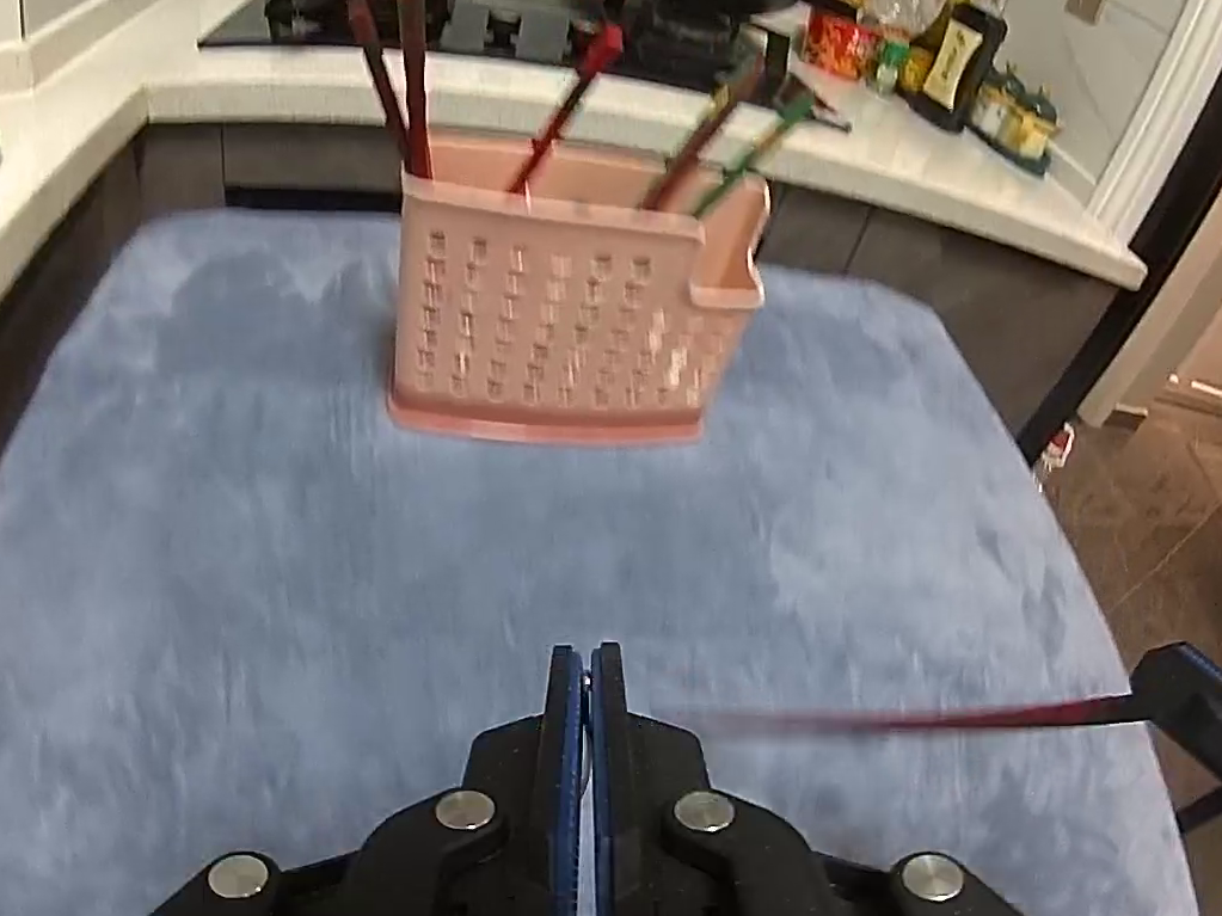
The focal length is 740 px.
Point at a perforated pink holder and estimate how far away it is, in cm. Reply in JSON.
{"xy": [560, 315], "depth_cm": 34.6}
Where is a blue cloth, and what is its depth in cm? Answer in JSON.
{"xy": [235, 613], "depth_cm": 29.8}
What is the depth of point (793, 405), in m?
0.477
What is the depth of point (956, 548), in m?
0.424
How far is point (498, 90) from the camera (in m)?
0.618
